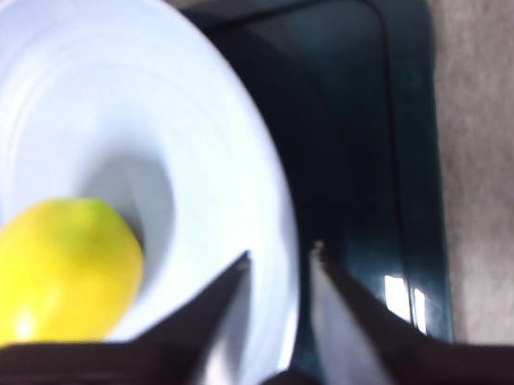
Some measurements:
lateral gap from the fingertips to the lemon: 2.9in to the left
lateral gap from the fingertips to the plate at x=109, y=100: 2.8in to the left
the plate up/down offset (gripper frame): 1.5in up
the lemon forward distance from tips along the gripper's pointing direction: 0.6in
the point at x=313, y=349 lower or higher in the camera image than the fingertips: lower
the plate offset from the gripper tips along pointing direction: 2.7in
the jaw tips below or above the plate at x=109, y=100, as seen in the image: below
